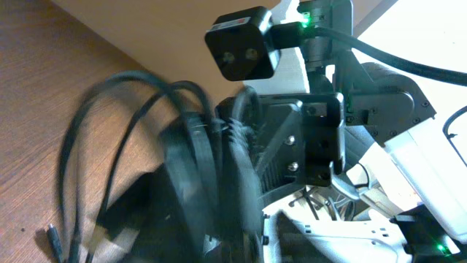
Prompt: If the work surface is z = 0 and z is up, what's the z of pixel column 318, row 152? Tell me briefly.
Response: Its height is 35.8 cm.

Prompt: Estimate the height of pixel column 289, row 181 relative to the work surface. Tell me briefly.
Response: Its height is 33.5 cm.

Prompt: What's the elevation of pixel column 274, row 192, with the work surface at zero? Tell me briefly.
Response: Its height is 33.0 cm.

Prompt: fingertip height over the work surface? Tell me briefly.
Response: The tips are 34.4 cm up.

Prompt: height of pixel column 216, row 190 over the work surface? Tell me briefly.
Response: It's 34.8 cm up.

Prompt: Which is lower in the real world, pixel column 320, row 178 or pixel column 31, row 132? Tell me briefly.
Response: It's pixel column 31, row 132.

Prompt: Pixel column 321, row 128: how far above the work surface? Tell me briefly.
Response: It's 37.2 cm up.

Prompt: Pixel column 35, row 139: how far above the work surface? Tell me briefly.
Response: It's 0.0 cm up.

